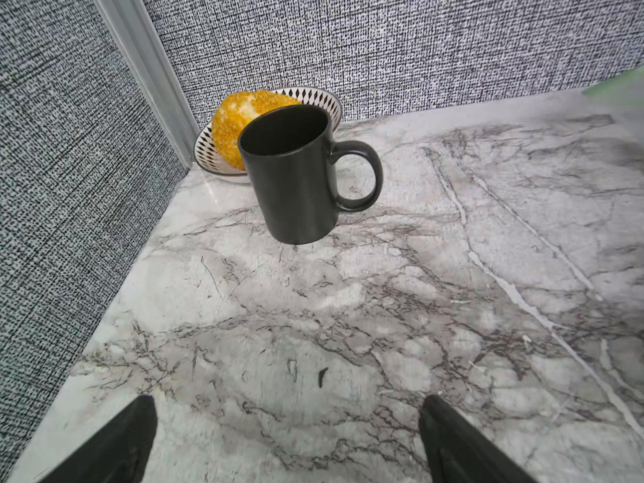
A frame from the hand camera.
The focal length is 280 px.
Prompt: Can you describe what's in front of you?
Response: A dark mug stands on a marble-patterned surface in front of a patterned dish holding something orange-yellow, with grey fabric-like panels behind and to the left.

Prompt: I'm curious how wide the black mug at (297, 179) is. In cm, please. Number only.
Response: 10.2

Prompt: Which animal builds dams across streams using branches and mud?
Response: Beavers build dams out of branches and mud.

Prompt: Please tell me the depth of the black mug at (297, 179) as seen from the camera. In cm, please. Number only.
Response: 22.7

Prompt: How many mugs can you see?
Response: Just one.

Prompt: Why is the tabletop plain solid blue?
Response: It isn't blue; it has a white and grey marble pattern.

